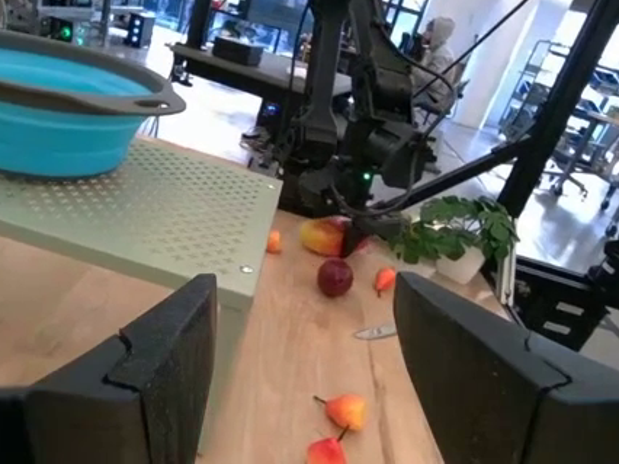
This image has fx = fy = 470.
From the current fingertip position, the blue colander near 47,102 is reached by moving 15 cm to the left, 2 cm up and 20 cm forward.
